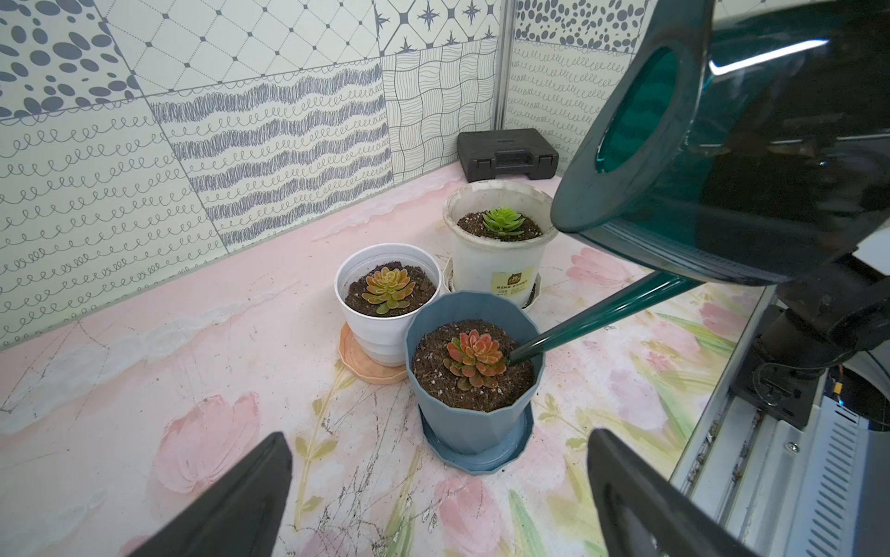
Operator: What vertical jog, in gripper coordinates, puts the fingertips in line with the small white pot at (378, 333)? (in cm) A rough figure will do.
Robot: 13 centimetres down
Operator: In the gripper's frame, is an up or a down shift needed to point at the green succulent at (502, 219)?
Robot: down
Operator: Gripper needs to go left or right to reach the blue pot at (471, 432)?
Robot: right
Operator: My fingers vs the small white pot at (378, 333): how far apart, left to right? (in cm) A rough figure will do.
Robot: 7 centimetres left
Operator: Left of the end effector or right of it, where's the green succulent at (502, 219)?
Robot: right
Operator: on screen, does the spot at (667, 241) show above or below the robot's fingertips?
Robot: above
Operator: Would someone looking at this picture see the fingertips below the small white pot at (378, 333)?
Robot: yes
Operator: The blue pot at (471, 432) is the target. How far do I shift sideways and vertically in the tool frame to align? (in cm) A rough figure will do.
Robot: 3 centimetres right, 16 centimetres down
